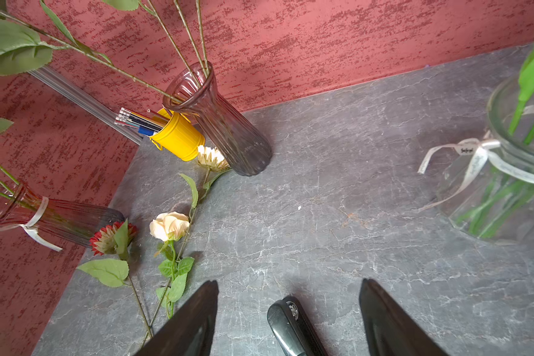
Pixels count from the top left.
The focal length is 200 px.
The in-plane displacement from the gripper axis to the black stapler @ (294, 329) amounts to 1.0 centimeters right and 18.6 centimeters down.
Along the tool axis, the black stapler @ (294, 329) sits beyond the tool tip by 8.6 centimeters.
